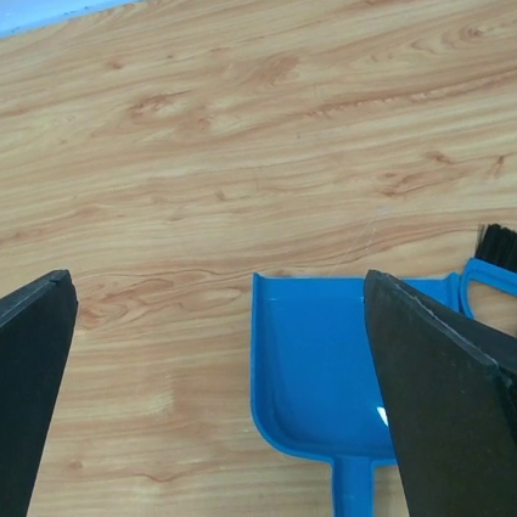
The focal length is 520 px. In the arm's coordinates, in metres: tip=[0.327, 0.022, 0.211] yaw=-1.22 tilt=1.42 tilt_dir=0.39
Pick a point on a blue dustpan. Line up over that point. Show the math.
Blue dustpan: pixel (316, 400)
Going straight down, the gripper lands at: (294, 413)
Offset right in the picture ≈ 0.013 m
Offset up in the picture ≈ 0.007 m
Picture right, in the arm's axes = (cos(yaw), sin(yaw)) = (cos(-1.22), sin(-1.22)) = (0.344, -0.939)
Picture up, in the arm's axes = (-sin(yaw), cos(yaw)) = (0.939, 0.344)
Move = offset right × picture right + offset up × picture up = 0.013 × (0.344, -0.939) + 0.007 × (0.939, 0.344) = (0.011, -0.010) m
New position = tip + move = (0.327, 0.022) + (0.011, -0.010) = (0.338, 0.012) m
Length of the move = √(0.011² + (-0.010)²) = 0.015 m
Lined up before moving (within 0.02 m)? 0.015 < 0.02, so yes
